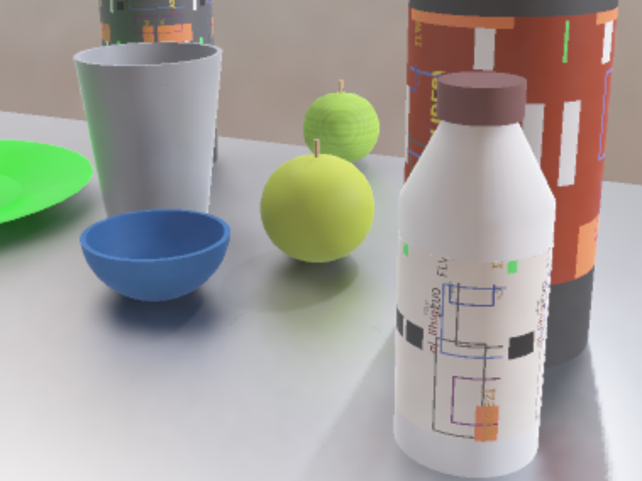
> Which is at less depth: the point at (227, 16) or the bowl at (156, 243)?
the bowl at (156, 243)
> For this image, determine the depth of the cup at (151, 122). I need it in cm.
52.9 centimetres
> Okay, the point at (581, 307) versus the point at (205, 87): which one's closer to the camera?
the point at (581, 307)
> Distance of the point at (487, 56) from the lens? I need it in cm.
37.1 centimetres
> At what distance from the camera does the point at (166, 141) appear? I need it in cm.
53.7 centimetres
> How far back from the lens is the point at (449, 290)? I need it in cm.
32.1 centimetres
